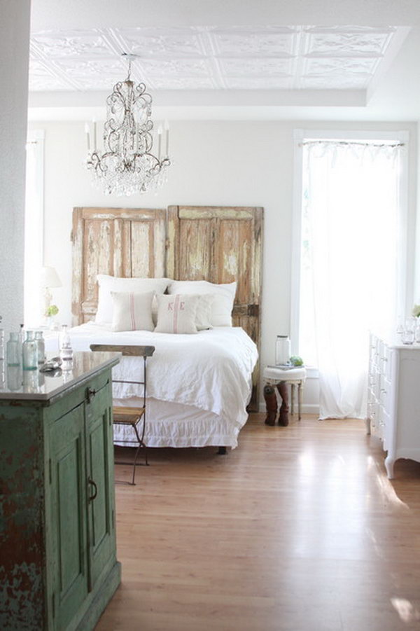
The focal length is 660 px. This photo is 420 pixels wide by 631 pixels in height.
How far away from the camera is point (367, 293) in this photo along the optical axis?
614cm

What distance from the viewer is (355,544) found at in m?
3.23

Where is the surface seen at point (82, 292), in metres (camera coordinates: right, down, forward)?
(-1.24, -0.22, 6.42)

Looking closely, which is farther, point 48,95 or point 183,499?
point 48,95

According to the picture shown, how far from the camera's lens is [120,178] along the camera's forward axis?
191 inches

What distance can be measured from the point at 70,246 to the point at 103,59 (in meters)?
2.04

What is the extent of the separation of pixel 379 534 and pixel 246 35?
3.26 metres

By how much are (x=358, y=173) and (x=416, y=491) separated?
3.23m

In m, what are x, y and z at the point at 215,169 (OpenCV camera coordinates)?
(0.06, -1.39, 6.30)

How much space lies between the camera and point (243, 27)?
433 cm

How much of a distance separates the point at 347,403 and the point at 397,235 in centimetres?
162

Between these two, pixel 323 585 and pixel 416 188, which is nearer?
pixel 323 585

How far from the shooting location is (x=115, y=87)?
4793 mm

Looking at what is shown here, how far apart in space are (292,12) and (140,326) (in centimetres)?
276

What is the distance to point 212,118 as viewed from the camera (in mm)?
6160

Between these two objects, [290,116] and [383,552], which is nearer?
[383,552]

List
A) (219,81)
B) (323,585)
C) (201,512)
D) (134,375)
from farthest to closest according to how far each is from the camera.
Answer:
(219,81), (134,375), (201,512), (323,585)

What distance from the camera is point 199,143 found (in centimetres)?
630

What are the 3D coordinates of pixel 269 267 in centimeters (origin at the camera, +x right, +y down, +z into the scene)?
(57, -46, 631)

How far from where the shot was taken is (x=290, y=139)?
6.22 meters

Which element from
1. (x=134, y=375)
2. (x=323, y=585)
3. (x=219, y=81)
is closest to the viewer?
(x=323, y=585)

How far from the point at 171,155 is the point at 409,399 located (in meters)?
3.35

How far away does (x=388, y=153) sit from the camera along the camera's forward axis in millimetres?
6152
